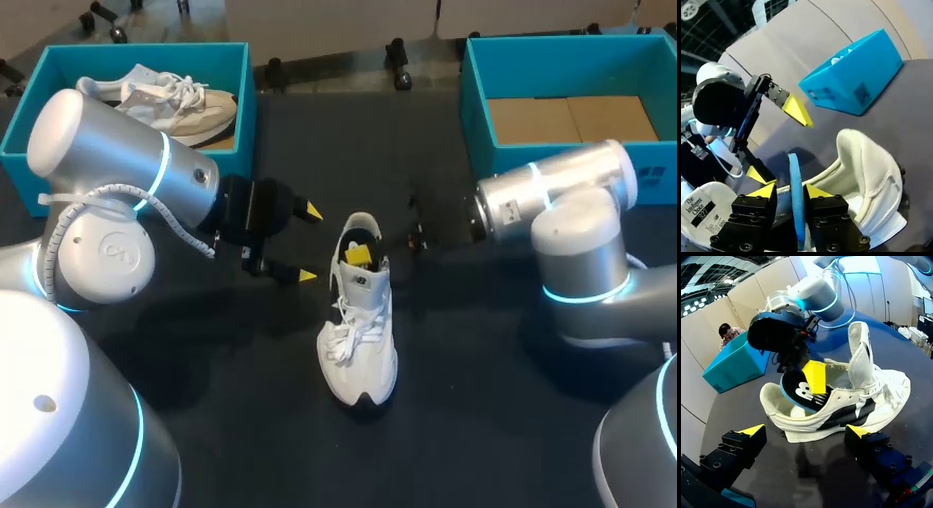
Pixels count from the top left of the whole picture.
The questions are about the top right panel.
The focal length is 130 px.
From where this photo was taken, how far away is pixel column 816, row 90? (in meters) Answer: 0.437 m
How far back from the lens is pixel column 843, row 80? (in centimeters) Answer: 27.2 cm
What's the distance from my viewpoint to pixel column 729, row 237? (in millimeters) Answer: 37 mm
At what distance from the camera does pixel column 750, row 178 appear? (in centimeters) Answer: 47.6 cm
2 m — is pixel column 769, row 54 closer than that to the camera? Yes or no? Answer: yes
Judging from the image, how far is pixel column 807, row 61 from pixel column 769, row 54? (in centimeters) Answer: 52.5 cm
